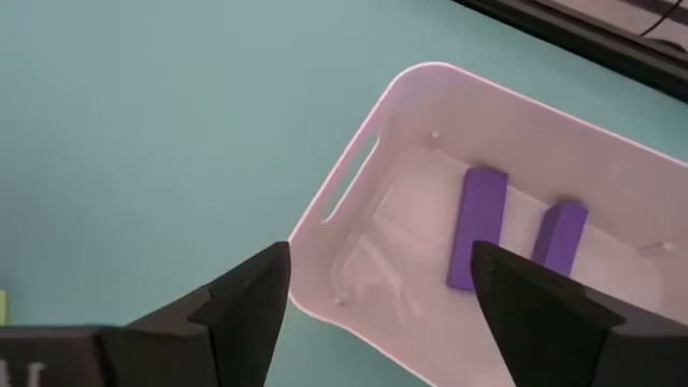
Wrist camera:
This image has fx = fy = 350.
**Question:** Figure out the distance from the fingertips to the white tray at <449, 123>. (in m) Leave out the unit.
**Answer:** 0.132

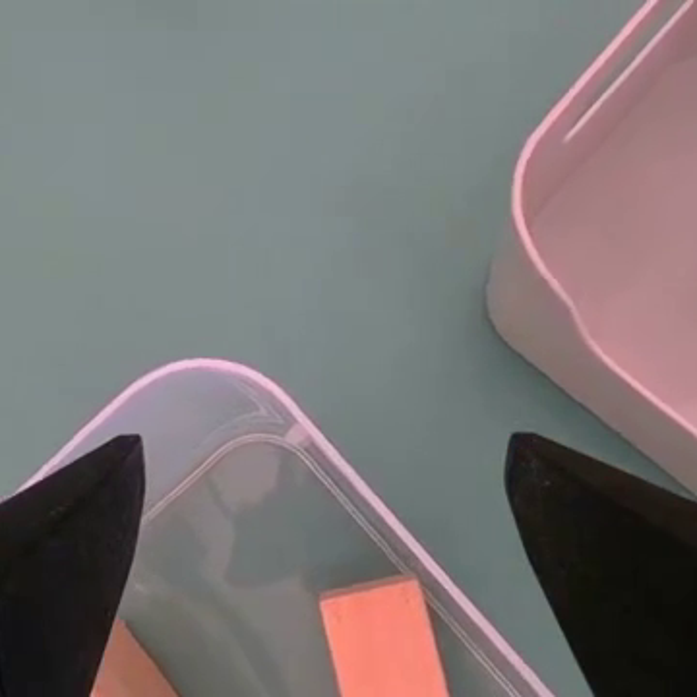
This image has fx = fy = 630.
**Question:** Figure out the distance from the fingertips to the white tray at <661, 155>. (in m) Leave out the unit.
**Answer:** 0.174

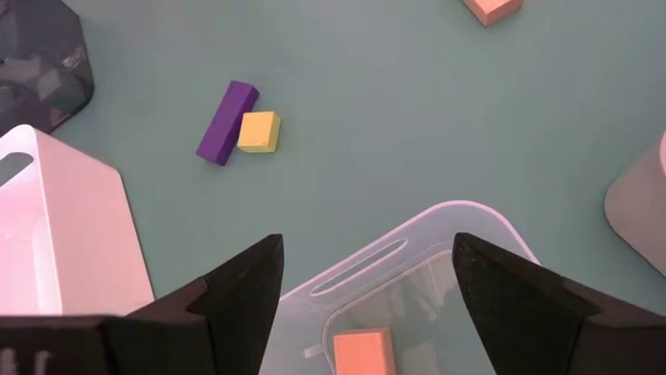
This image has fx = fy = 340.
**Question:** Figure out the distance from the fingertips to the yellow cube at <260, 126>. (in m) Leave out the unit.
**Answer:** 0.202

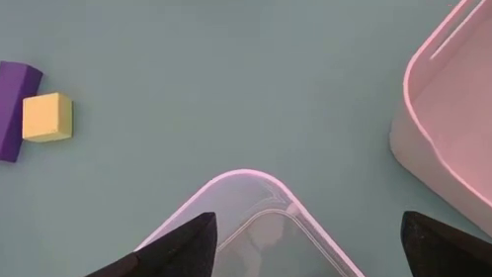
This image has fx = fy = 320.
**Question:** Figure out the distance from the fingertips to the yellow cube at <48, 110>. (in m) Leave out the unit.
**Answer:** 0.226

